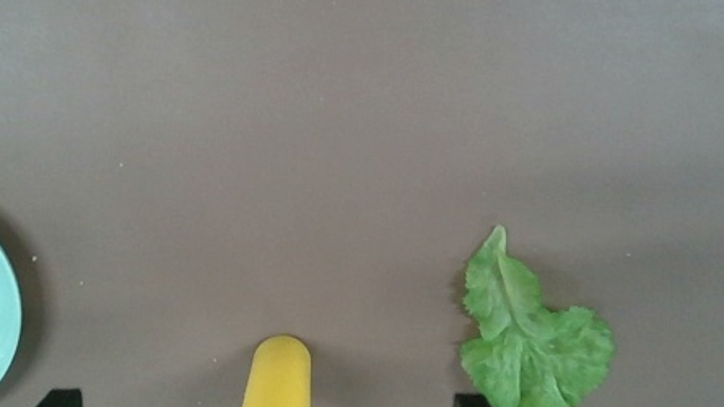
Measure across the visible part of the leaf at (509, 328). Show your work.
Physical size ≈ 13.3 cm
Endpoints: (467, 289), (583, 396)
Size in the image = √((583 − 467)² + (396 − 289)²) = 158 px
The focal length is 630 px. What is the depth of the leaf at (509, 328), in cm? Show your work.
Depth = focal length × physical size ÷ size in the image = 630 × 13.3 ÷ 158 = 53.0 cm
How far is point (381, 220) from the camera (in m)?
0.500
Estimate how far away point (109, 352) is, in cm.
51.8
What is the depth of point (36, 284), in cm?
51.0
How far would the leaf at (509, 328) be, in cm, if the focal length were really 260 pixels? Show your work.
Depth = focal length × physical size ÷ size in the image = 260 × 13.3 ÷ 158 = 21.9 cm
